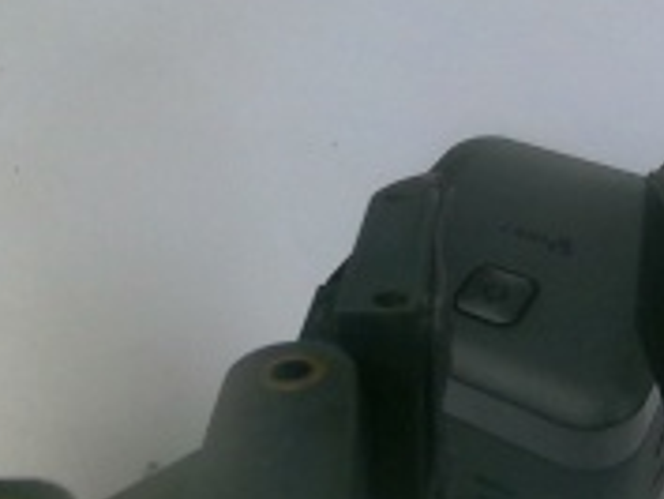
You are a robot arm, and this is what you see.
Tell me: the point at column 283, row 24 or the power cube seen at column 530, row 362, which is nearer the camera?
Closer: the power cube seen at column 530, row 362

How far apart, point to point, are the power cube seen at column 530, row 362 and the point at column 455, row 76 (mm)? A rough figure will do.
About 188 mm.

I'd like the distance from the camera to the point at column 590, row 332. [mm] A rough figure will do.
Roughly 128 mm.

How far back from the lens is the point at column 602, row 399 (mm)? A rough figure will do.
Its depth is about 120 mm.

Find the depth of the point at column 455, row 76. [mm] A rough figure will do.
295 mm.

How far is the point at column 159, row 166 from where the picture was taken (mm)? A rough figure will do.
Around 287 mm.

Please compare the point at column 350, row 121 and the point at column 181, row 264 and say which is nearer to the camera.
The point at column 181, row 264, I think.

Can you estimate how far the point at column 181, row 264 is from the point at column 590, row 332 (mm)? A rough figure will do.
146 mm or so.

